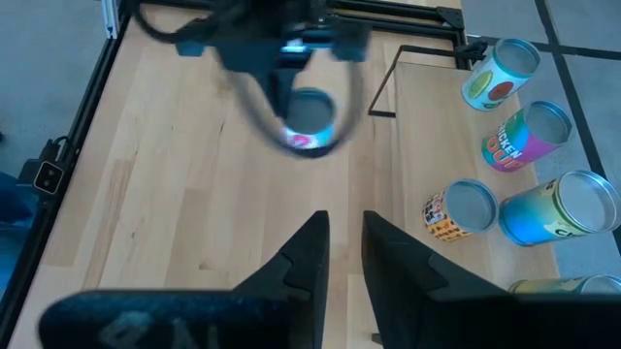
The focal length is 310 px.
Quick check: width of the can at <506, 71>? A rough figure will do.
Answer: Roughly 6 cm.
